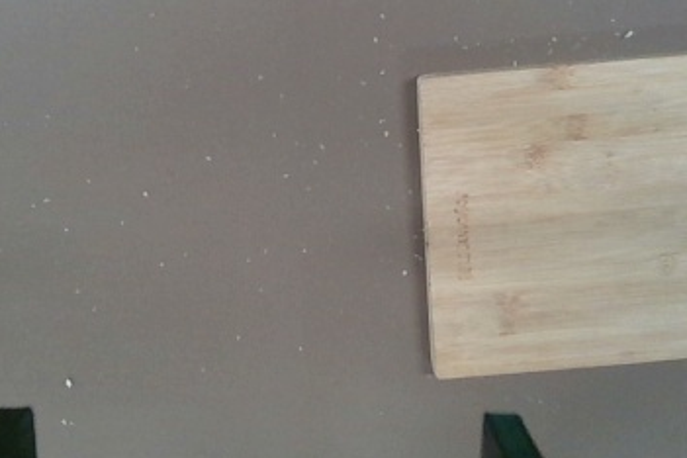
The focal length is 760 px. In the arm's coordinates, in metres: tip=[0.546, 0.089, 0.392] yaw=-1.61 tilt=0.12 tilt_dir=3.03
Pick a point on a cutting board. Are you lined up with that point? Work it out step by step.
Cutting board: pixel (582, 212)
Going straight down, the gripper lands at: (300, 110)
Gap right in the picture ≈ 0.205 m
Gap up in the picture ≈ -0.075 m
Picture right, in the arm's axes = (cos(yaw), sin(yaw)) = (cos(-1.61), sin(-1.61)) = (-0.039, -0.999)
Picture up, in the arm's axes = (-sin(yaw), cos(yaw)) = (0.999, -0.039)
Move = gap right × picture right + gap up × picture up = 0.205 × (-0.039, -0.999) + (-0.075) × (0.999, -0.039) = (-0.083, -0.202) m
New position = tip + move = (0.546, 0.089) + (-0.083, -0.202) = (0.463, -0.113) m
Distance to move = √((-0.083)² + (-0.202)²) = 0.218 m
Lined up (within 0.02 m)? 0.218 ≥ 0.02, so no
